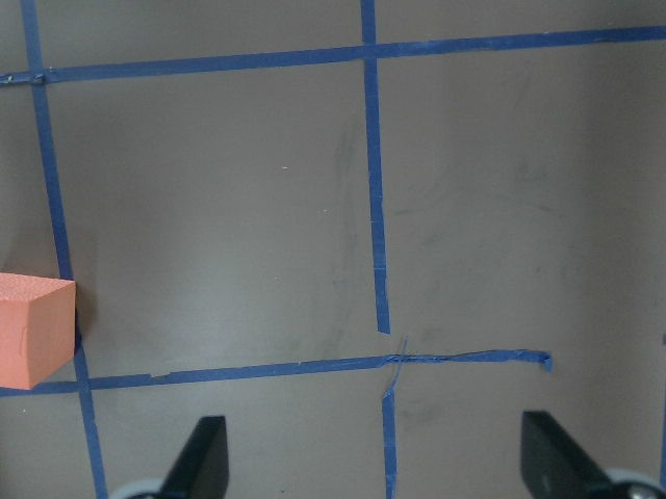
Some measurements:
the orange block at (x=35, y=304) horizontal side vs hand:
left
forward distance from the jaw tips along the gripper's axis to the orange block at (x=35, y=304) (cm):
17
